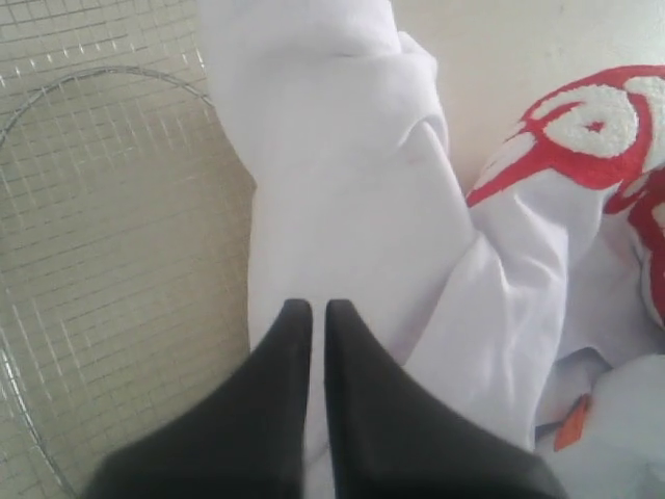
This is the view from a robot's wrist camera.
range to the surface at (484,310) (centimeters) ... 17.5
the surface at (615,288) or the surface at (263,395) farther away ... surface at (615,288)
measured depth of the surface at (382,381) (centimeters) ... 8.4
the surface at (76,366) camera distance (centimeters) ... 20.2
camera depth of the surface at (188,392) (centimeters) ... 21.1
